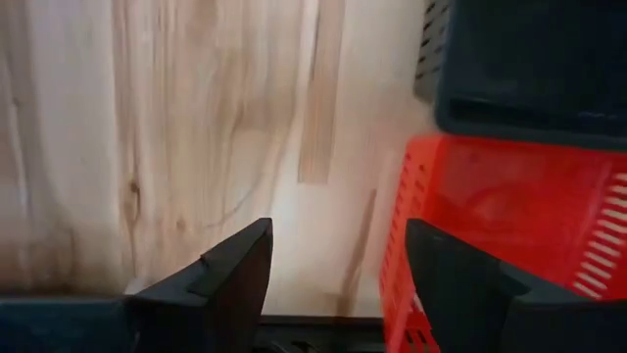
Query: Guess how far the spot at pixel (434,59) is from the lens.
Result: ~13.6 cm
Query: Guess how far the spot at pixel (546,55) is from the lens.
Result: ~15.6 cm
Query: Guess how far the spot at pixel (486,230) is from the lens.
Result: ~19.9 cm
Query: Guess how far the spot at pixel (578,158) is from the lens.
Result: ~19.1 cm
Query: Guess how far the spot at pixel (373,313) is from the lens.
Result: ~21.8 cm
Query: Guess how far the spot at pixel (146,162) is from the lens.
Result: ~16.7 cm
